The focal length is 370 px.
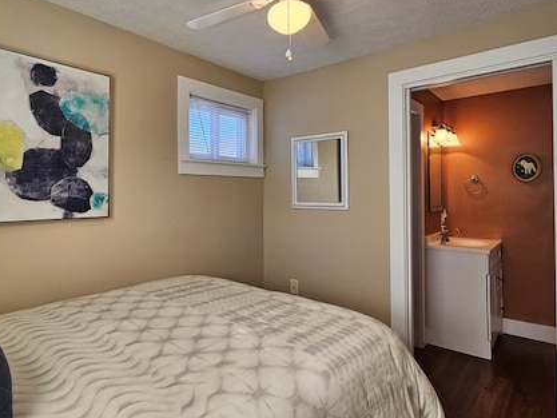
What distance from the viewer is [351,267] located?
290 cm

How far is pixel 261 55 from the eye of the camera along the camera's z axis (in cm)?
271

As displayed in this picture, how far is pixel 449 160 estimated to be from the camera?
4.36 m

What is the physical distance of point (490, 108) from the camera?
413 centimetres

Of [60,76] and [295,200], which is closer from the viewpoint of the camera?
[60,76]

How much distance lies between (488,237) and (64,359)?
13.6 feet

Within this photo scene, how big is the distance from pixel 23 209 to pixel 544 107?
14.5ft

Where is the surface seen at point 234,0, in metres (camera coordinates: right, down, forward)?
(-0.24, -1.09, 1.92)

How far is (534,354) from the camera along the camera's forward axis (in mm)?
3502

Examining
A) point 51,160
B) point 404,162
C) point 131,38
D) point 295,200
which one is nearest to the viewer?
point 51,160

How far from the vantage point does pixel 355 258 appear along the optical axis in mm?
2887

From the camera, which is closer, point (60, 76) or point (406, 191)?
point (60, 76)

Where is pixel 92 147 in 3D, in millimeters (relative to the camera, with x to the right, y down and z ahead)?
(-1071, -353, 1978)

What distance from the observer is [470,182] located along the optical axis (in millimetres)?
4230

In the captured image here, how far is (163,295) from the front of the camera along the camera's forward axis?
70.9 inches

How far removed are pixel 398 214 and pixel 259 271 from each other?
4.19 ft

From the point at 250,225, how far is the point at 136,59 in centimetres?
160

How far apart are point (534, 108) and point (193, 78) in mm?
3270

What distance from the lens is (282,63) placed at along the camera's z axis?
114 inches

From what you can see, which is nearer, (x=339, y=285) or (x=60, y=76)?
(x=60, y=76)

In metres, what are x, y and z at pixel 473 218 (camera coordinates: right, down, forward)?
(1.98, 0.10, 4.22)

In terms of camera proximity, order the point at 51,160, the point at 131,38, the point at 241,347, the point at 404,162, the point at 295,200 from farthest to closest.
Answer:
the point at 295,200
the point at 404,162
the point at 131,38
the point at 51,160
the point at 241,347

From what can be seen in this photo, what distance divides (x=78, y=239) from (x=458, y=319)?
3140mm
